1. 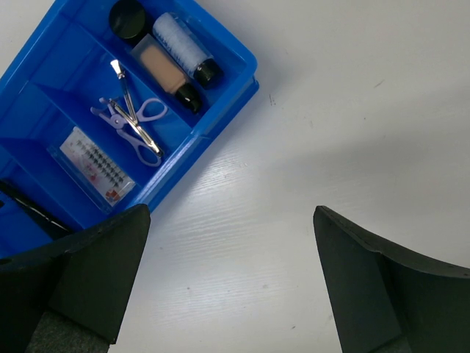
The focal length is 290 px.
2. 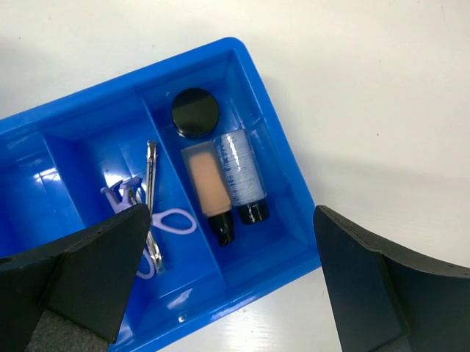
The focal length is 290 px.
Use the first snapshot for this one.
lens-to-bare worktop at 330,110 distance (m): 0.33
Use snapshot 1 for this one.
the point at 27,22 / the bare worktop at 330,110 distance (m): 0.41
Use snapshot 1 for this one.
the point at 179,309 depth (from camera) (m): 0.37
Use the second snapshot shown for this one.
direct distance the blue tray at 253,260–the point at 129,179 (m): 0.15
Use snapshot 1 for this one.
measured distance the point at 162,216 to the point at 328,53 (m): 0.28
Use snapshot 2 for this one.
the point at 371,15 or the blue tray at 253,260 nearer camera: blue tray at 253,260
